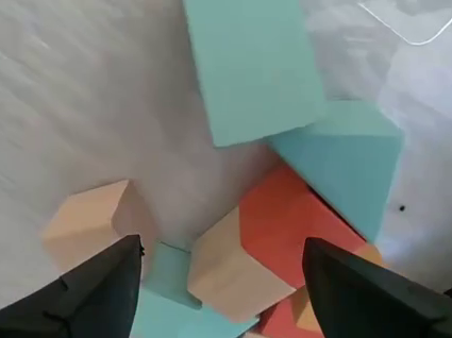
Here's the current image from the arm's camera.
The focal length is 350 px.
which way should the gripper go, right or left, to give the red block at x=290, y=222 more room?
Left

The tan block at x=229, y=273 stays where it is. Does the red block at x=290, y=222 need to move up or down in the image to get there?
Down

